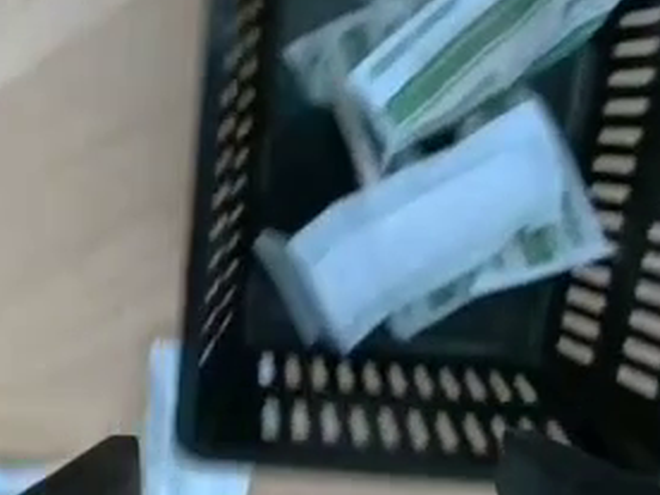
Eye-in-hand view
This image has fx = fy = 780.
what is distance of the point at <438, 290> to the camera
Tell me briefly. The point at <438, 290> sits about 204 mm away.
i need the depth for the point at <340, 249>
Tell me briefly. I'd say 186 mm.
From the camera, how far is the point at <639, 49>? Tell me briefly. It's roughly 194 mm from the lens.
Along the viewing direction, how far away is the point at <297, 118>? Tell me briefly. Estimated at 197 mm.
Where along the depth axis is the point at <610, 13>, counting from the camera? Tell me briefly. 203 mm or so.
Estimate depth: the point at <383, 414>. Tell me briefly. About 183 mm from the camera.
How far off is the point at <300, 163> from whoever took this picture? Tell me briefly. Estimated at 199 mm.
